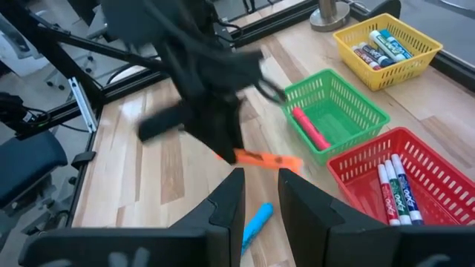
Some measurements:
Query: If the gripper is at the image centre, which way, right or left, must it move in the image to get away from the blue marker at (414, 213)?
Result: left
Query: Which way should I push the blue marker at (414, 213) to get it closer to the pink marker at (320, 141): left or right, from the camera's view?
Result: left
